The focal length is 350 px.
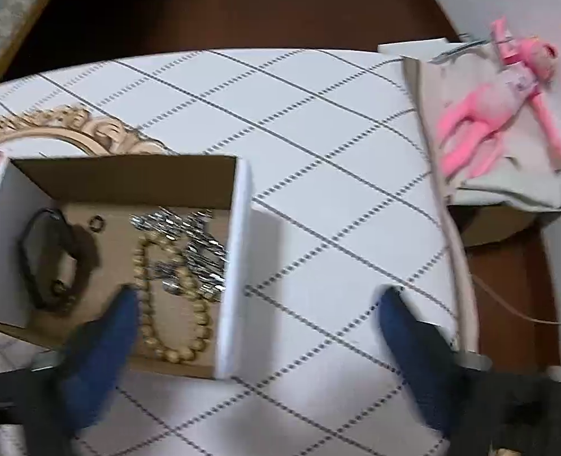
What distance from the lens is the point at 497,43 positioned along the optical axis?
55.4 centimetres

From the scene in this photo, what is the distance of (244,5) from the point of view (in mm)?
977

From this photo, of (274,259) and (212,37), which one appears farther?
(212,37)

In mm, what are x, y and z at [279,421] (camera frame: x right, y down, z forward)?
(1, 127, 202)

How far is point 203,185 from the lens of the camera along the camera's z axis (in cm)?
21.8

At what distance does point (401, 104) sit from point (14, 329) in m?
0.361

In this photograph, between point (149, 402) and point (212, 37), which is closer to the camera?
point (149, 402)

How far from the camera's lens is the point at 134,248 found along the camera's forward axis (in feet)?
0.770

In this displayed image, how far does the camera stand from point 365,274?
237 millimetres

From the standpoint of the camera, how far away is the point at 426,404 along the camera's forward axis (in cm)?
7.5

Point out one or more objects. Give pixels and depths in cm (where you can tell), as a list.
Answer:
- pink plush toy (498, 106): 54.7 cm
- small ring (97, 225)
- open cardboard box (235, 264): 16.8 cm
- wooden bead bracelet (170, 309)
- black band (52, 259)

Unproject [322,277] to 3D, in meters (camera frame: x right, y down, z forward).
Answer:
(0.029, 0.034, 0.236)

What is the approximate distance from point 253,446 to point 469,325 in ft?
0.619

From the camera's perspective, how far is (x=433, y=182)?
26.9cm

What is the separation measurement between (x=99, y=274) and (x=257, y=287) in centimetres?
11.8

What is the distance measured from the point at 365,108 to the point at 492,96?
451mm

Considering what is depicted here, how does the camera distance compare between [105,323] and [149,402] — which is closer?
[105,323]

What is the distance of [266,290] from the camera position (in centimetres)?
23.3
